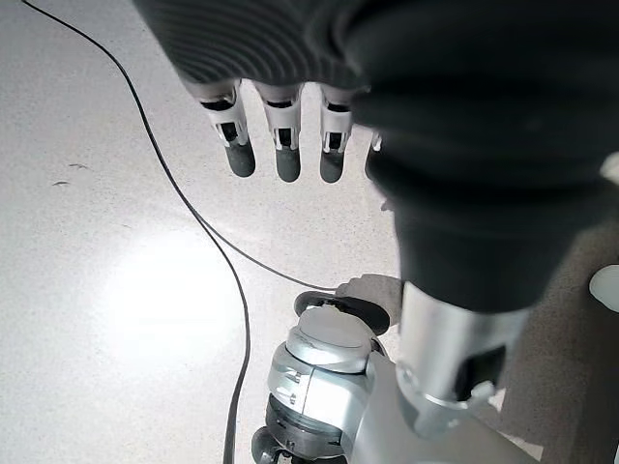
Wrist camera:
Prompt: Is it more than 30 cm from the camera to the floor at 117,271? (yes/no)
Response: yes

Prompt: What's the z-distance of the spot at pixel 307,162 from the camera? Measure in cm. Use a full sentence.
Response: The spot at pixel 307,162 sits 65.5 cm from the camera.

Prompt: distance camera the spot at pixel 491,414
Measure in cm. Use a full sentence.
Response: The z-distance from the camera to the spot at pixel 491,414 is 63.6 cm.

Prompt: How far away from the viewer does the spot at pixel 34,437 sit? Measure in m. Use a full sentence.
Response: The camera sees the spot at pixel 34,437 at a depth of 0.617 m.

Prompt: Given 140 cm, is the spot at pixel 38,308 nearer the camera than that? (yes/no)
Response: yes

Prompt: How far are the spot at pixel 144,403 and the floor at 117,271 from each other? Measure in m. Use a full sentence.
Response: The spot at pixel 144,403 and the floor at 117,271 sit about 0.276 m from each other.

